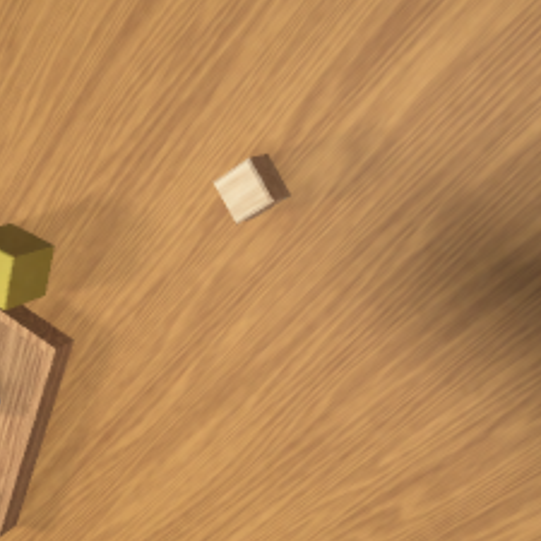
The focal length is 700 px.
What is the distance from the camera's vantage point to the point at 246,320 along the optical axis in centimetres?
38.6

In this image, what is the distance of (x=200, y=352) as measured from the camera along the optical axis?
0.40m

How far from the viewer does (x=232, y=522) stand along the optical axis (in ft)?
1.39

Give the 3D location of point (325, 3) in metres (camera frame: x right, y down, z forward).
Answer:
(0.026, -0.125, 0.327)

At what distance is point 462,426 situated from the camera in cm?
34.6

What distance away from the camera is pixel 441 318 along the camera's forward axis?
33.8 cm

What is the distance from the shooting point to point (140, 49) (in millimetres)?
375

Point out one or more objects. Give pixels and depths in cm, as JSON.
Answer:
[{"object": "block", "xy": [251, 188], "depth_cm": 33.9}]

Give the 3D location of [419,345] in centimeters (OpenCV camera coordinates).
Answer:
(7.4, 3.7, 34.6)

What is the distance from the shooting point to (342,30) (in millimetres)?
327

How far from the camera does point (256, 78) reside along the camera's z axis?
0.35m
